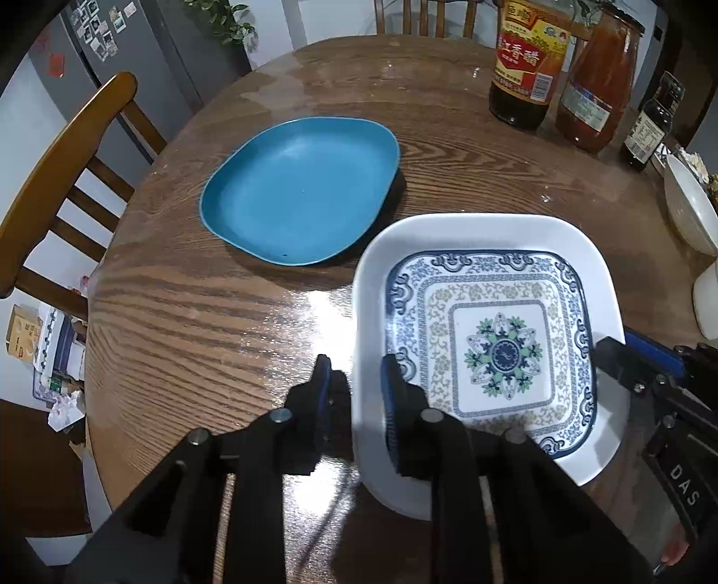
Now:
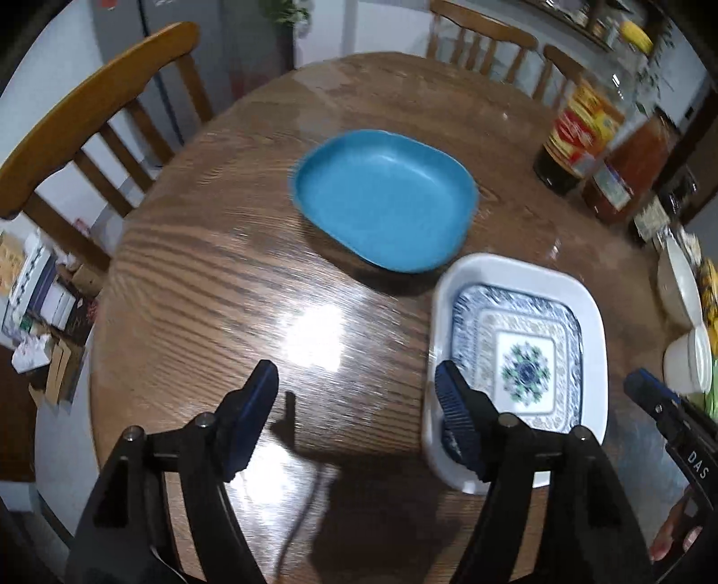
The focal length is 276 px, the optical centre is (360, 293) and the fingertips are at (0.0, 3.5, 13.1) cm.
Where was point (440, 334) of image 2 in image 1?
[361, 327]
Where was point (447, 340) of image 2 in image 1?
[377, 332]
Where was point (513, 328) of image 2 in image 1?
[477, 299]
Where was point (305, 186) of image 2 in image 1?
[220, 203]
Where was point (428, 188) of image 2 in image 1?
[344, 162]
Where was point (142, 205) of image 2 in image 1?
[106, 256]
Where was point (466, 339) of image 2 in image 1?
[410, 326]
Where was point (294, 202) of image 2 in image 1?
[204, 223]
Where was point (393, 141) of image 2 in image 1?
[302, 126]
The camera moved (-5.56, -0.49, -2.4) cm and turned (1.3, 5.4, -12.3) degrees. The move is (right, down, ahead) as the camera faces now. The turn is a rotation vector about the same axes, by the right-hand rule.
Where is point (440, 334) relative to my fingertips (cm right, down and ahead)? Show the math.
Match in image 1: (361, 327)
Lens distortion: small
Corrected for the turn = (361, 327) rotated by (-1.3, -5.4, 12.3) degrees = (327, 330)
Shift in x = 327 - 440 = -113 px
Pixels from centre = 327 - 360 = -33 px
Depth = (focal length × move right - pixels from centre × move ahead) / shift = (276 × (-5.56) - (-33) × (-2.4)) / (-113) = (-1534.56 - 79.2) / (-113) = -1613.76 / (-113) = 14.3 cm
Right of the camera ≈ 4.3 cm
Down from the camera ≈ 2.2 cm
From the fingertips = (right, down, depth) - fingertips = (4.3, 2.2, 14.3) - (0.0, 3.5, 13.1) = (4.3, -1.3, 1.2) cm
Would the fingertips close on that exact spot? maybe
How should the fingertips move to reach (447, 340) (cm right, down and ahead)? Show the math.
Match in image 1: (377, 332)
Lens distortion: small
Corrected for the turn = (377, 332) rotated by (-1.3, -5.4, 12.3) degrees = (342, 338)
Shift in x = 342 - 447 = -105 px
Pixels from centre = 342 - 360 = -18 px
Depth = (focal length × move right - pixels from centre × move ahead) / shift = (276 × (-5.56) - (-18) × (-2.4)) / (-105) = (-1534.56 - 43.2) / (-105) = -1577.76 / (-105) = 15.0 cm
Right of the camera ≈ 4.9 cm
Down from the camera ≈ 2.7 cm
From the fingertips = (right, down, depth) - fingertips = (4.9, 2.7, 15.0) - (0.0, 3.5, 13.1) = (4.9, -0.8, 1.9) cm
Would the fingertips close on that exact spot? no
